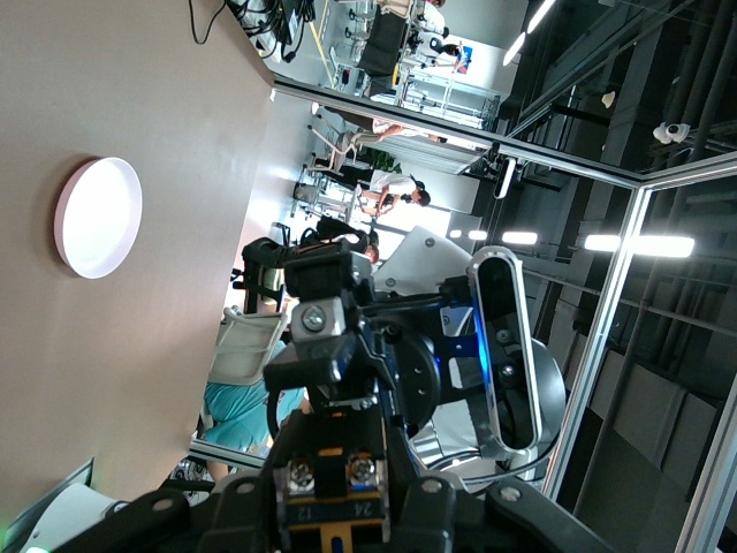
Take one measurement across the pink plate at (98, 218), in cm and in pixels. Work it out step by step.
Actual size ≈ 18.0 cm
Opposite edges: (82, 276), (112, 158)
Size in pixels = sqrt((112 - 82)^2 + (276 - 158)^2) = 122 px
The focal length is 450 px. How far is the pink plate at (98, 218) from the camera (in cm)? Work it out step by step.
Distance = focal length * actual size / size in pixels = 450 * 18.0 / 122 = 66.4 cm
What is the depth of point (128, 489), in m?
1.02
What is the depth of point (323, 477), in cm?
11.2
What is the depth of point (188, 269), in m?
1.06
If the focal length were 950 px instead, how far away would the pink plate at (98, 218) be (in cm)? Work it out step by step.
Distance = focal length * actual size / size in pixels = 950 * 18.0 / 122 = 140.2 cm
